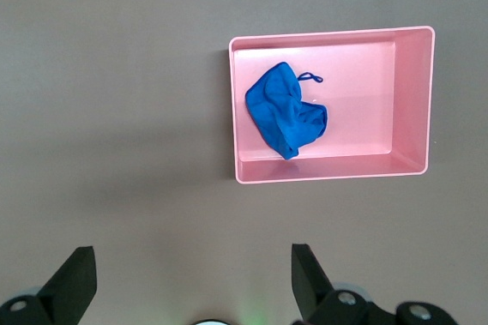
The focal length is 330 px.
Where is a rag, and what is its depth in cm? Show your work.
Pixel: (286, 110)
Edge pixels: (264, 74), (317, 138)
Size in the image = √((317 - 264)² + (138 - 74)²) = 83 px
Physical size ≈ 15.2 cm
Distance from the camera = focal length × physical size / size in the image = 330 × 15.2 / 83 = 60.4 cm
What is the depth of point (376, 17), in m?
0.600
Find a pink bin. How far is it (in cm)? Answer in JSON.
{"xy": [334, 172], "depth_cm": 57.6}
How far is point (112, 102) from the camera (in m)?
0.639
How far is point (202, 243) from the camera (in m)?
0.691
